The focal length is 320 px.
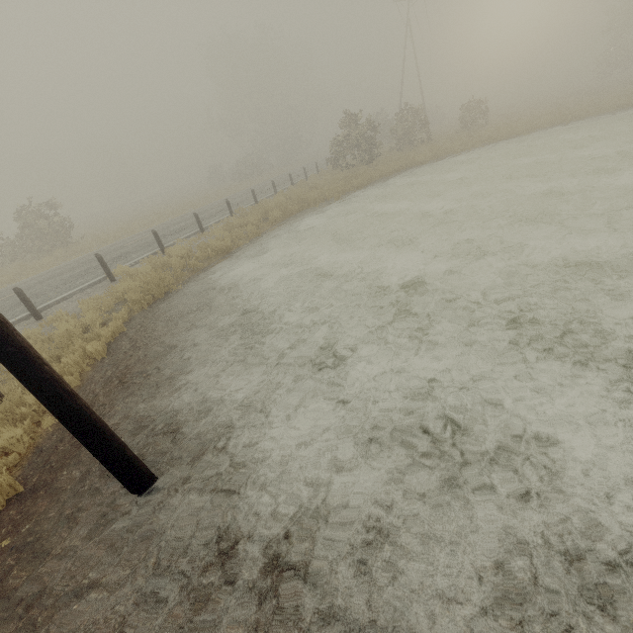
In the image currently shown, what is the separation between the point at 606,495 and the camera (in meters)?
2.63

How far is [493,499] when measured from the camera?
2781 millimetres

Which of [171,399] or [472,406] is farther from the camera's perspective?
[171,399]

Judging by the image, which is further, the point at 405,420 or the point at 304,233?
the point at 304,233

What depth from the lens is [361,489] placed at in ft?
10.2

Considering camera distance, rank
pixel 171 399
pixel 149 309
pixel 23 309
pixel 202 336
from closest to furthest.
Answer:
1. pixel 171 399
2. pixel 202 336
3. pixel 149 309
4. pixel 23 309

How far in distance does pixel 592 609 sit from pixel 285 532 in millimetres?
2264

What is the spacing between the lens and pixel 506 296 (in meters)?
5.48

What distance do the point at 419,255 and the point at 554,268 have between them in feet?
9.05

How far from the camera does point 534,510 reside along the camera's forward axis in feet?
8.66

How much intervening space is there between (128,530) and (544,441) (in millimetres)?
4290

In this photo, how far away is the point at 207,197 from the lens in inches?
1163

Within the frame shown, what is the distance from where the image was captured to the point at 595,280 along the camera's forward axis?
530cm

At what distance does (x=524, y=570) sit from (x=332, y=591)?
4.71 feet

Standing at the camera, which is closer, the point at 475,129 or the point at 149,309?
the point at 149,309

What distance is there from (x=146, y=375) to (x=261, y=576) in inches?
165

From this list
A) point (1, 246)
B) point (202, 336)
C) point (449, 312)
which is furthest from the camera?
point (1, 246)

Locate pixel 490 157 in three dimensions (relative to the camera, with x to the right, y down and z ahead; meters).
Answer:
(9.36, -8.56, 17.06)

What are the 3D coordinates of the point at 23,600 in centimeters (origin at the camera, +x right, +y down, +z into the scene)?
(-265, 257, 286)

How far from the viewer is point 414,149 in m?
23.0

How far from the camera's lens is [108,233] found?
2422cm

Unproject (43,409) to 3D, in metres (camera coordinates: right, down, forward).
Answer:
(-4.73, 1.61, 5.47)
